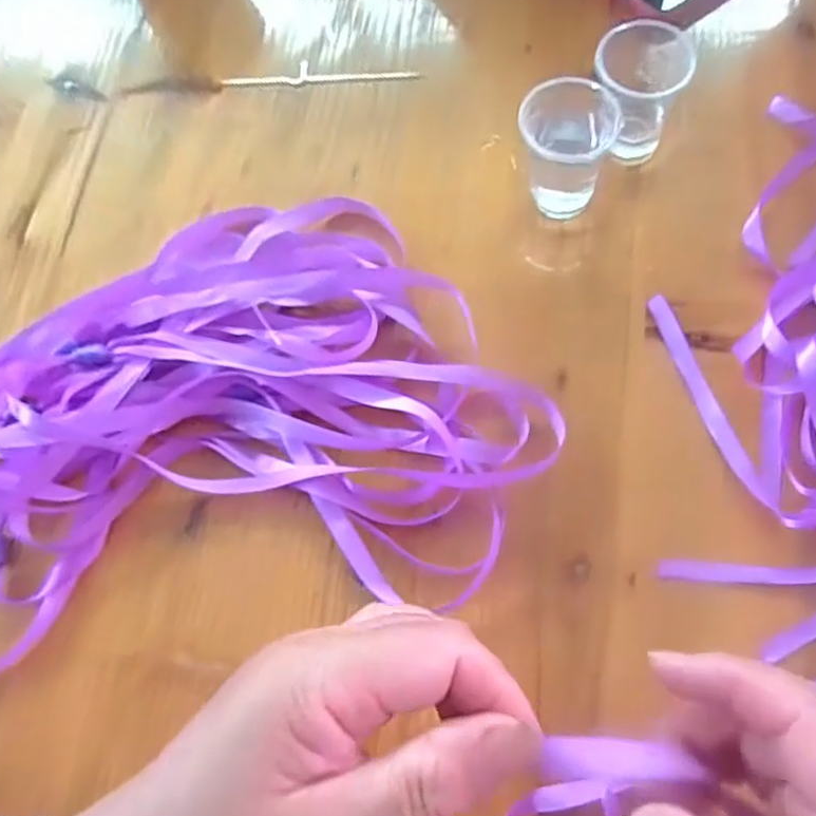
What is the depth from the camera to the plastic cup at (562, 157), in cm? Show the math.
Edge pixels: (567, 76), (567, 221)
Real size across the line of sight: about 7.8 cm
Apparent size = 221 - 76 = 145 px
Focal length: about 630 px
Depth = focal length * real size / apparent size = 630 * 7.8 / 145 = 33.9 cm
